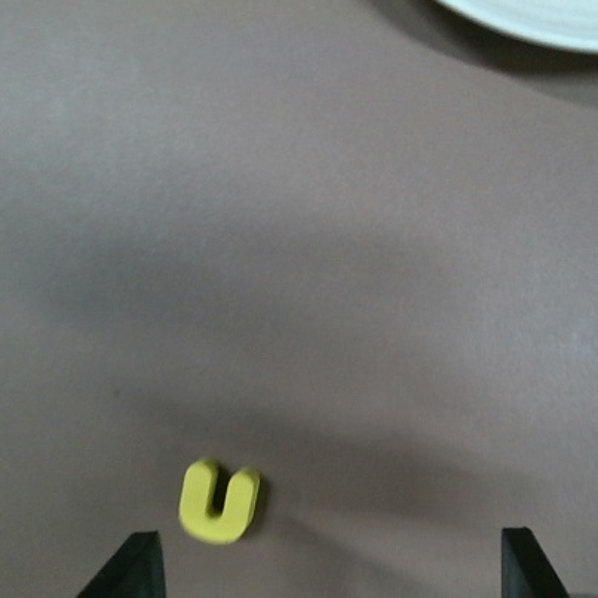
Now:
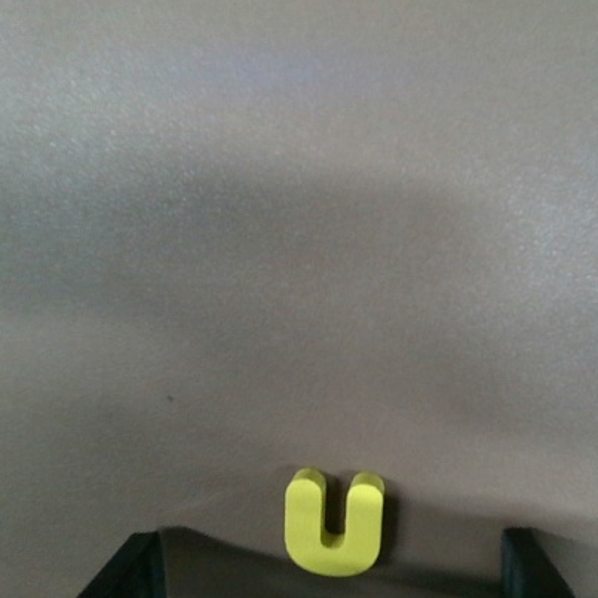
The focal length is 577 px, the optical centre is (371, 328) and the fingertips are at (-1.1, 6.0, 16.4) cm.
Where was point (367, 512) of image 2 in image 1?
[242, 498]
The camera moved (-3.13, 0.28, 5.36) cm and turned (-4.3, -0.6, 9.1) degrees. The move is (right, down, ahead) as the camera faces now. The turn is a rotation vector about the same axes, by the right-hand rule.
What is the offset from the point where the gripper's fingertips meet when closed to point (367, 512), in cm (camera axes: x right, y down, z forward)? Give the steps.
Same point in image 1: (242, 498)
Lens distortion: small
Without the rotation = (242, 498) rotated by (4.3, 0.6, -9.1) degrees = (275, 469)
Disparity in x = 275 - 367 = -92 px
Pixels from centre = 275 - 371 = -96 px
Depth = (focal length × move right - pixels from centre × move ahead) / disparity = (577 × (-3.13) - (-96) × 5.36) / (-92) = (-1806.01 - (-514.56)) / (-92) = -1291.45 / (-92) = 14.0 cm
Right of the camera = (x - centre x) × depth / focal length = (367 - 371) × 14.0 / 577 = -0.1 cm
Down from the camera = (y - centre y) × depth / focal length = (512 - 328) × 14.0 / 577 = 4.5 cm
From the fingertips = (right, down, depth) - fingertips = (-0.1, 4.5, 14.0) - (-1.1, 6.0, 16.4) = (1.0, -1.5, -2.4) cm
Between the fingers? maybe
